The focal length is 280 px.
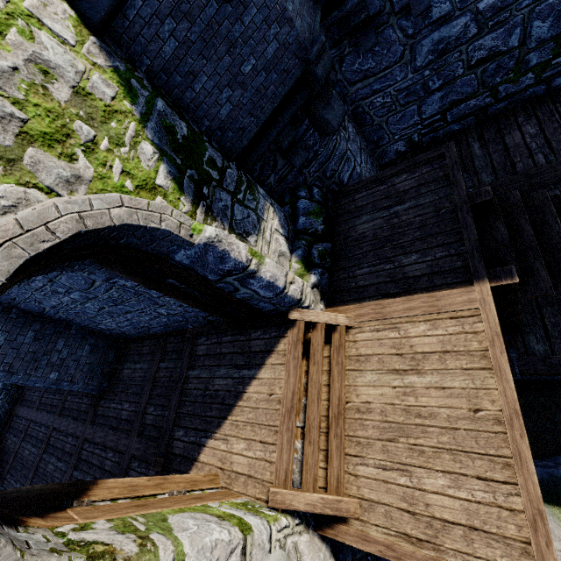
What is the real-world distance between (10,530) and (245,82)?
541cm

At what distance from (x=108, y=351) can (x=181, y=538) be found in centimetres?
844

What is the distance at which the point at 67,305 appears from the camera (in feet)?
22.9

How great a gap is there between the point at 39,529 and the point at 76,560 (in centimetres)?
59

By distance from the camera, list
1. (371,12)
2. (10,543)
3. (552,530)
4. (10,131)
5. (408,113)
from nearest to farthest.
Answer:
1. (10,543)
2. (10,131)
3. (552,530)
4. (371,12)
5. (408,113)

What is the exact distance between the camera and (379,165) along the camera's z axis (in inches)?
341

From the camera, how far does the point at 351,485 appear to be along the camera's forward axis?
3.72m

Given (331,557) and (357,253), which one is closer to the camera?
(331,557)

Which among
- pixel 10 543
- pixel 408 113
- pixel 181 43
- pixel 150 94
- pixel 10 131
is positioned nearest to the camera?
pixel 10 543

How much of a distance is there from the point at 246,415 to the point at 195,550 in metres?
2.08

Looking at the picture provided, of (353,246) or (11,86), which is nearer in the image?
(11,86)

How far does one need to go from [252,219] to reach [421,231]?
280 cm

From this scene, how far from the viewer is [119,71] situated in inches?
123

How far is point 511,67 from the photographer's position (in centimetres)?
610

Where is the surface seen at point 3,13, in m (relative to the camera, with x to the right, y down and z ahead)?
(-2.33, -2.25, 2.36)

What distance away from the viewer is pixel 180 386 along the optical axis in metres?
5.91

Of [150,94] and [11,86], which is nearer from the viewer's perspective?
[11,86]

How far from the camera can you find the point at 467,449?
10.4 ft

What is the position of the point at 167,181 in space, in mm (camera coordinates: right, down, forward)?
(-1340, -1173, 3336)

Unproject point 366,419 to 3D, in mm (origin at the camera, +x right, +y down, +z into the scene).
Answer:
(1219, 1962, 3961)

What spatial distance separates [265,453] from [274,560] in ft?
3.76

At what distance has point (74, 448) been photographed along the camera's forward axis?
8.77 meters

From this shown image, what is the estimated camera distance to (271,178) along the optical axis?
5648 millimetres
